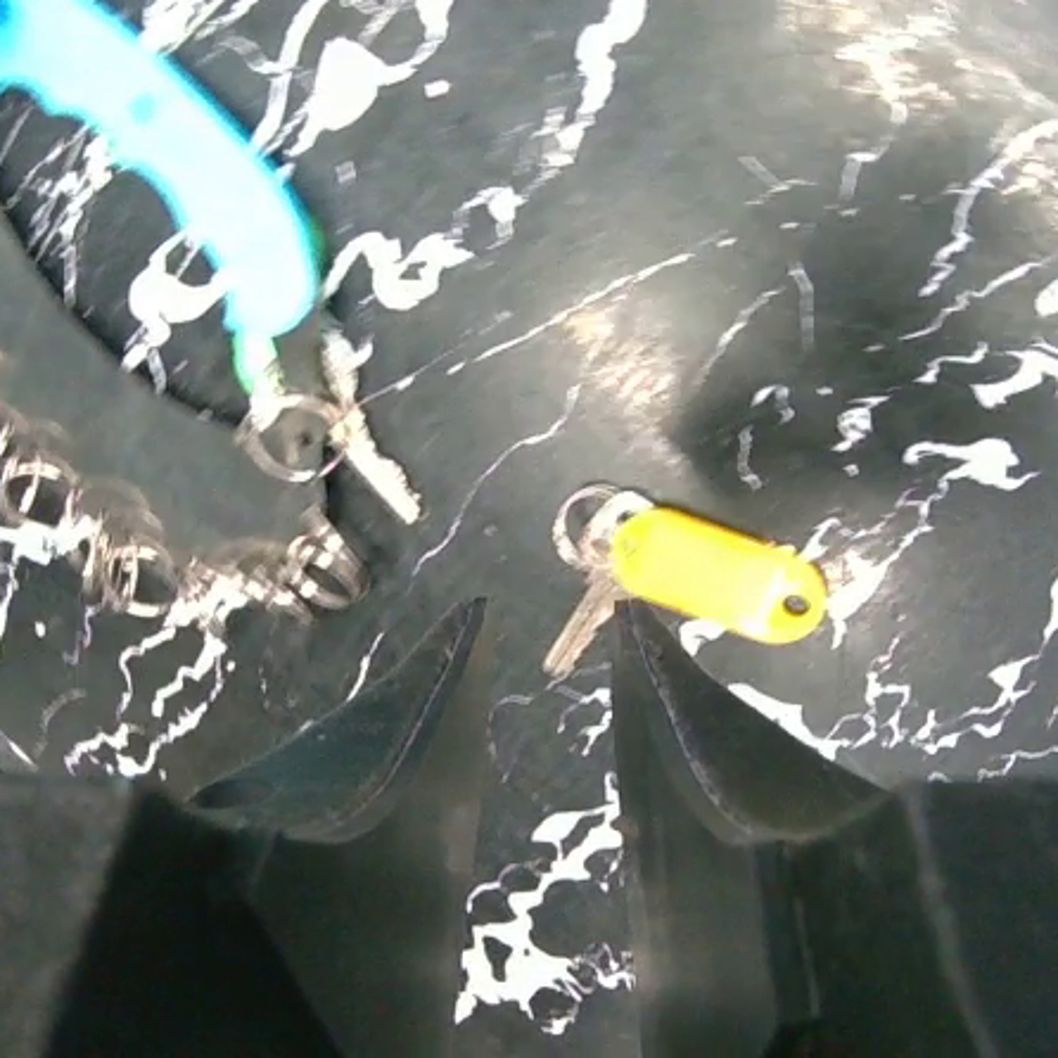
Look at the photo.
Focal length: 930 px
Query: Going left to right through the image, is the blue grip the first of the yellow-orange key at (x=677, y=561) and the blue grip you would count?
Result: yes
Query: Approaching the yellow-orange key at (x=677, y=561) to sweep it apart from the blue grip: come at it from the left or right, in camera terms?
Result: left
